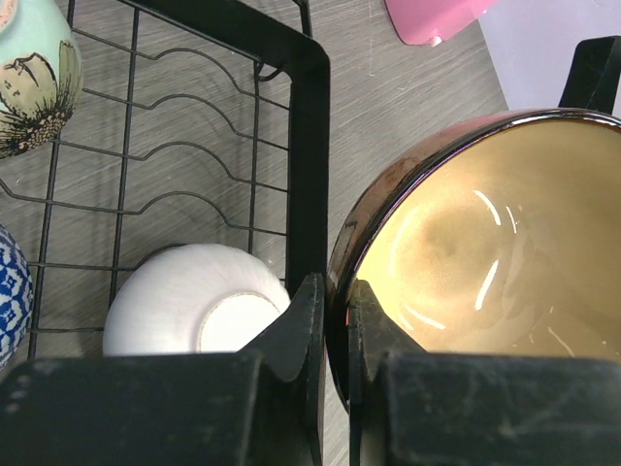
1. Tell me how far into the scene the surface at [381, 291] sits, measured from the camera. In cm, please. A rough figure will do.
The surface at [381, 291] has a depth from the camera of 17 cm.
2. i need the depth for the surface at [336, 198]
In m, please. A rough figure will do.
The depth of the surface at [336, 198] is 0.40 m.
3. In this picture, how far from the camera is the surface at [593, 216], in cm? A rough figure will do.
The surface at [593, 216] has a depth from the camera of 15 cm.
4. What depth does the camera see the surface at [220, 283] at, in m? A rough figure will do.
The distance from the camera to the surface at [220, 283] is 0.24 m.
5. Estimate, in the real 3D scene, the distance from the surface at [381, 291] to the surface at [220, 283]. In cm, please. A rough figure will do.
A straight line from the surface at [381, 291] to the surface at [220, 283] would be 11 cm long.
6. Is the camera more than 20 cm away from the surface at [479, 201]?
no
